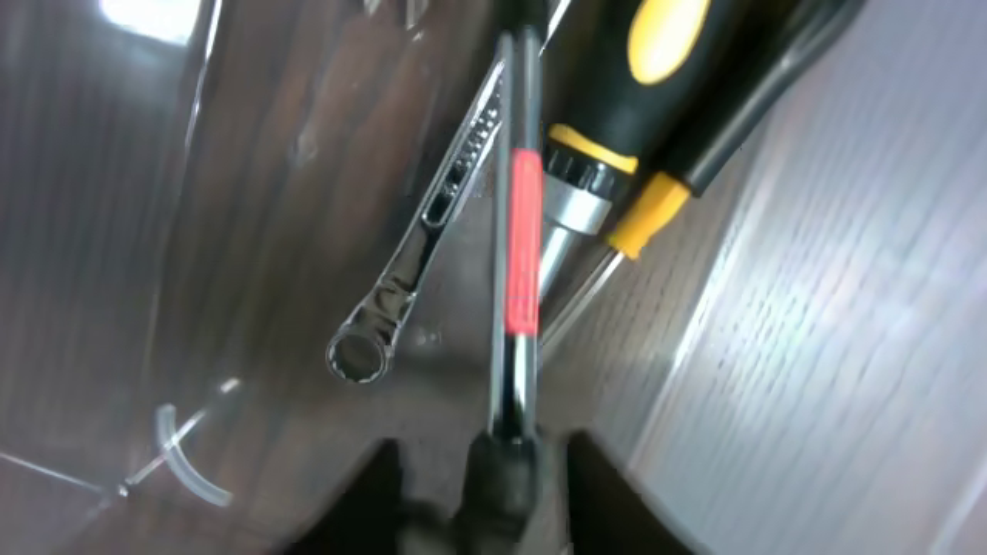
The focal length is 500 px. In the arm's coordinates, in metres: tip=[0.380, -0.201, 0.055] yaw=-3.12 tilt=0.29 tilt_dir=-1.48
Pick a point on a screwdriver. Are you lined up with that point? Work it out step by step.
Screwdriver: at (813, 23)
Going straight down, the gripper lands at: (498, 355)
Gap right in the picture: about 0.077 m
Gap up in the picture: about 0.091 m
Picture right, in the arm's axes = (cos(yaw), sin(yaw)) = (cos(-3.12), sin(-3.12)) = (-1.000, -0.022)
Picture up, in the arm's axes = (-sin(yaw), cos(yaw)) = (0.022, -1.000)
Move = gap right * picture right + gap up * picture up = 0.077 * (-1.000, -0.022) + 0.091 * (0.022, -1.000) = (-0.075, -0.093) m
Target = tip + move = (0.380, -0.201) + (-0.075, -0.093) = (0.305, -0.294) m
Length of the move = sqrt((-0.075)^2 + (-0.093)^2) = 0.119 m
Lined up (within 0.02 m)? 0.119 >= 0.02, so no
